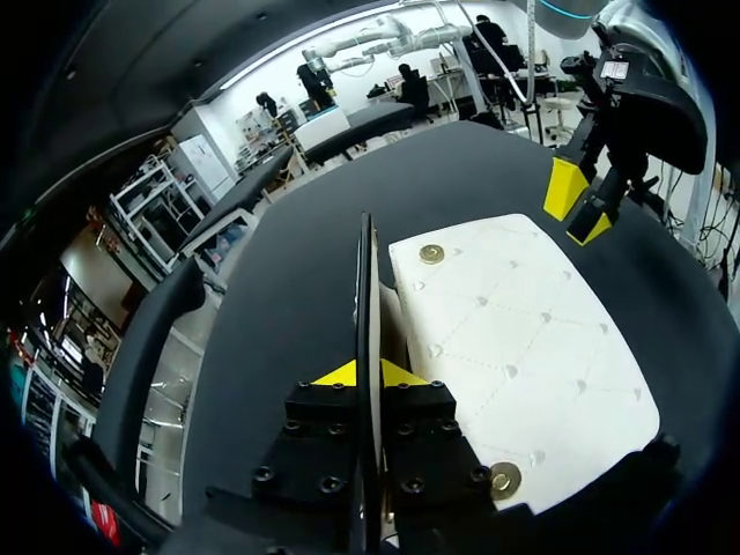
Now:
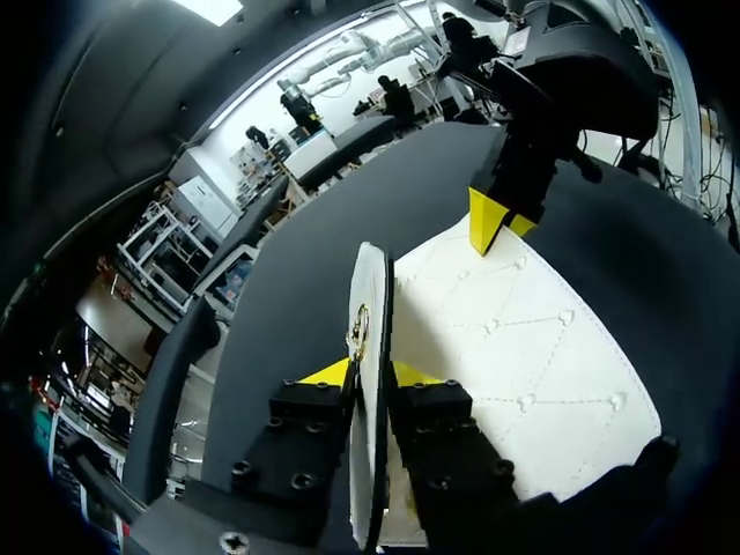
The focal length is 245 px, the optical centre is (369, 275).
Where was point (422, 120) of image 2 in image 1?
[434, 114]
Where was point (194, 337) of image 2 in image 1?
[178, 299]
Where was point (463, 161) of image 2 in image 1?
[491, 166]
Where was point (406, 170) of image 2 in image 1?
[430, 163]
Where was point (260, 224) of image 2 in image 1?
[258, 191]
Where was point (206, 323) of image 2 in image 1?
[192, 285]
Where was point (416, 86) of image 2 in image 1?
[435, 80]
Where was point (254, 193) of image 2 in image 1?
[254, 159]
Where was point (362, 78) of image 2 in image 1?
[385, 62]
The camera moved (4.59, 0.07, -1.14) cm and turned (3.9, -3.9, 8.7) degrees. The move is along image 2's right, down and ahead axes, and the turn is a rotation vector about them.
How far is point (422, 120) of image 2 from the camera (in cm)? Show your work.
Same point in image 1: (434, 114)
Lens distortion: too large to triangulate
Depth ≈ 410.8 cm
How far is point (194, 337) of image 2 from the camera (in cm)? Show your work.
Same point in image 1: (178, 299)
Lens distortion: too large to triangulate
Depth ≈ 80.7 cm
